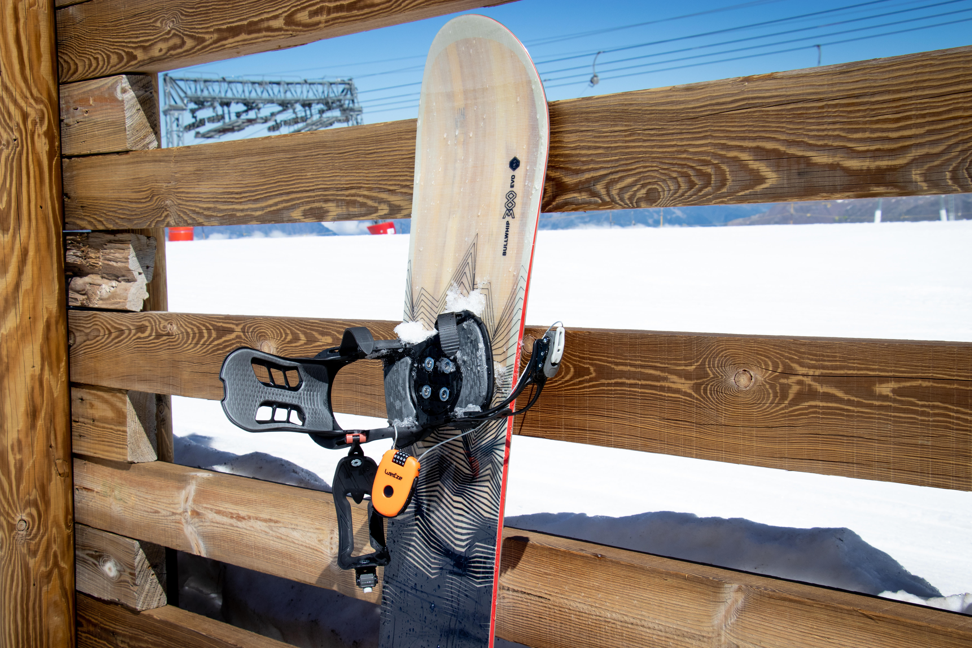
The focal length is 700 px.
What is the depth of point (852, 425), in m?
0.94
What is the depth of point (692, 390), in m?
1.01
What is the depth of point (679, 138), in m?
1.01
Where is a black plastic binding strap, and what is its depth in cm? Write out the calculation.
Position in the image: (357, 489)
Edges: (355, 438), (366, 590)
Size in pixels = √((366 − 355)² + (590 − 438)²) = 152 px
Physical size ≈ 20.3 cm
Distance from the camera = focal length × physical size ÷ size in pixels = 700 × 20.3 ÷ 152 = 93.5 cm
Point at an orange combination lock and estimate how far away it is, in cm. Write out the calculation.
Position in the image: (394, 483)
Edges: (384, 515), (402, 452)
Size in pixels = √((402 − 384)² + (515 − 452)²) = 66 px
Physical size ≈ 8.2 cm
Distance from the camera = focal length × physical size ÷ size in pixels = 700 × 8.2 ÷ 66 = 87.0 cm
